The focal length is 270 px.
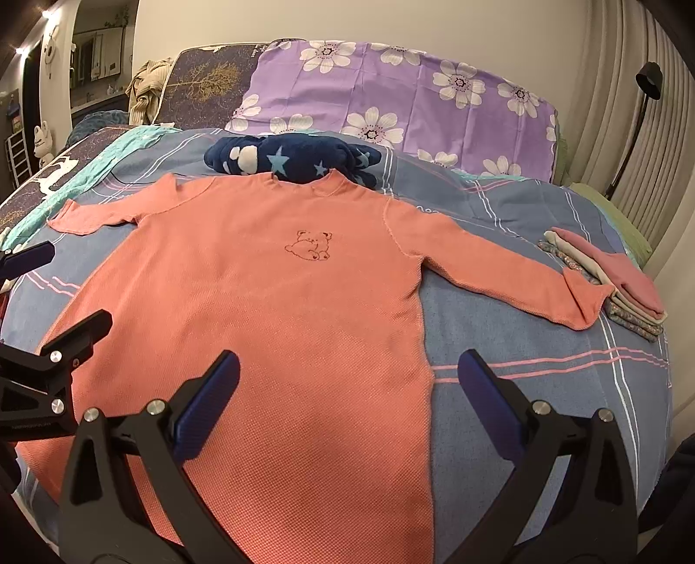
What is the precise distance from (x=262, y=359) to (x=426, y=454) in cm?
13.4

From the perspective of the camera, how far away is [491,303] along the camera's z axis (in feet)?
0.858

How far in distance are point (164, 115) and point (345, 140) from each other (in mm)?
991

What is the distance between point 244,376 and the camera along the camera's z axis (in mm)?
169

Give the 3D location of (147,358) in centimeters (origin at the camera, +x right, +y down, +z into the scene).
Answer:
(-16.3, 6.9, 16.2)

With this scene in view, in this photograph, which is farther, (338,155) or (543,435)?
(338,155)

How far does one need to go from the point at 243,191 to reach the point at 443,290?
326mm

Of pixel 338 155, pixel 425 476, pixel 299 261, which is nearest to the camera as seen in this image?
pixel 425 476

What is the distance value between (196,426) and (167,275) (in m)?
0.219

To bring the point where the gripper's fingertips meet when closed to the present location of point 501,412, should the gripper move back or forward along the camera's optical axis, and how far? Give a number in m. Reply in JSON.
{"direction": "back", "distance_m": 0.060}

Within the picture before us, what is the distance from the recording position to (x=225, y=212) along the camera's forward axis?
0.329 meters

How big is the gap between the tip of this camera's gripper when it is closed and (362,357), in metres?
0.073

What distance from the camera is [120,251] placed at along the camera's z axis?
0.791 ft

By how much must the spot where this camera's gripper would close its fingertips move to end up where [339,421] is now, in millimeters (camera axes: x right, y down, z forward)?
(-7, 62, 29)

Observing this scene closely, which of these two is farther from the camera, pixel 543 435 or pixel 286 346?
pixel 286 346

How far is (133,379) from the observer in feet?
0.476

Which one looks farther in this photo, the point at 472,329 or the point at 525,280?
the point at 525,280

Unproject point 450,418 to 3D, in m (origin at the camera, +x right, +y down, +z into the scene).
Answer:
(0.077, 0.109, 0.169)

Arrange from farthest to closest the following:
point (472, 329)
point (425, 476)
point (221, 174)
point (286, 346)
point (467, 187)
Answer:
point (467, 187) > point (221, 174) > point (472, 329) > point (286, 346) > point (425, 476)

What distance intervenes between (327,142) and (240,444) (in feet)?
1.416

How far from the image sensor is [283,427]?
0.148 meters

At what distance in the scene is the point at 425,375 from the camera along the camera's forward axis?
0.186 meters

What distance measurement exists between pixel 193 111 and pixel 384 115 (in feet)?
2.854

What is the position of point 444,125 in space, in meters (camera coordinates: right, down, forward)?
(0.389, -0.605, 0.911)

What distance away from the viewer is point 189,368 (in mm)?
166

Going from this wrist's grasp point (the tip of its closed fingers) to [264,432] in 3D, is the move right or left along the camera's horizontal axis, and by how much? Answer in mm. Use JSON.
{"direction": "left", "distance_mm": 55}

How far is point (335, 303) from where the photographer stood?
0.237 m
